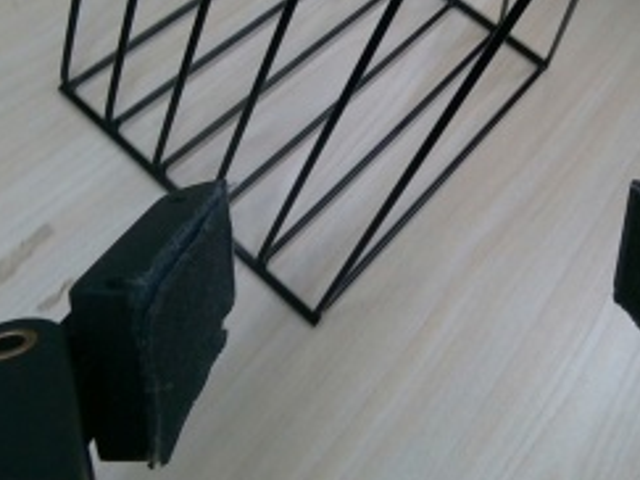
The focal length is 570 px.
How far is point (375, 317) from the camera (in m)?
0.243
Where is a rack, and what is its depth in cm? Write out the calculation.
Position in the image: (333, 67)
Edge pixels: (64, 94), (525, 94)
Span in pixels = 525 − 64 = 461 px
Real span ≈ 22.9 cm
Distance = focal length × real span / span in pixels = 570 × 22.9 / 461 = 28.3 cm
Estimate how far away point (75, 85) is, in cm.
26.8
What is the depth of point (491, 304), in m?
0.254
